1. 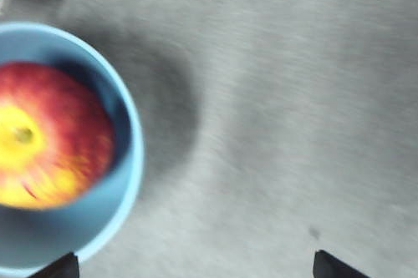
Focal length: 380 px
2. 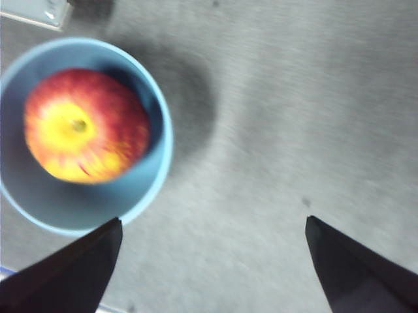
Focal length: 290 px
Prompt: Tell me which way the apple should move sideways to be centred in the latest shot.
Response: right

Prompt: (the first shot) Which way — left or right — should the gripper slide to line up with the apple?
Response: left

